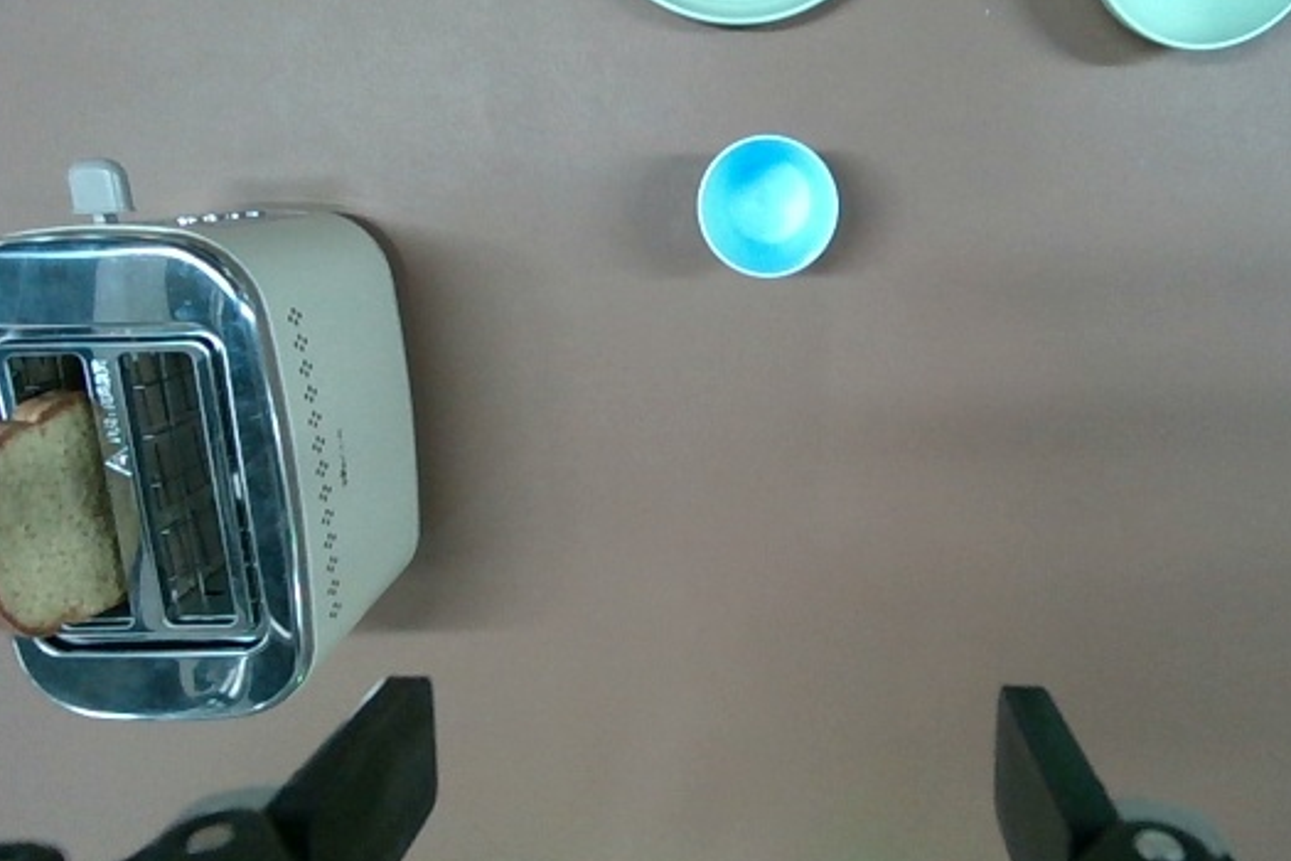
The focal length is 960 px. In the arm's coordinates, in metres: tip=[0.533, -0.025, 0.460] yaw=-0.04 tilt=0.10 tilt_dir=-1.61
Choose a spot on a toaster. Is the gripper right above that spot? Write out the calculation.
Toaster: pixel (232, 340)
Where the gripper would land: (761, 340)
Offset right in the picture ≈ -0.242 m
Offset up in the picture ≈ 0.031 m
Picture right, in the arm's axes = (cos(yaw), sin(yaw)) = (cos(-0.04), sin(-0.04)) = (0.999, -0.040)
Picture up, in the arm's axes = (-sin(yaw), cos(yaw)) = (0.040, 0.999)
Move = offset right * picture right + offset up * picture up = -0.242 * (0.999, -0.040) + 0.031 * (0.040, 0.999) = (-0.241, 0.041) m
Target = tip + move = (0.533, -0.025) + (-0.241, 0.041) = (0.292, 0.016) m
Distance to move = sqrt((-0.241)^2 + 0.041^2) = 0.244 m
Lined up (within 0.02 m)? 0.244 >= 0.02, so no
